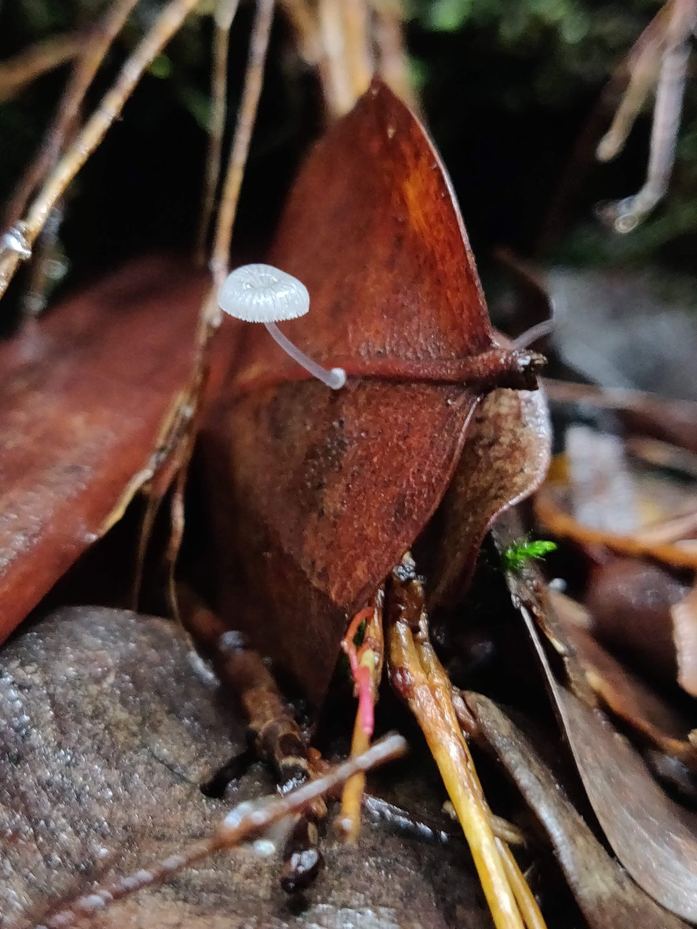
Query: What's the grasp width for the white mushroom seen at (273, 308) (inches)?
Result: About 0.2 inches across.
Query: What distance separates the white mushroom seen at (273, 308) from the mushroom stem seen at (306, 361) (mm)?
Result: roughly 5 millimetres
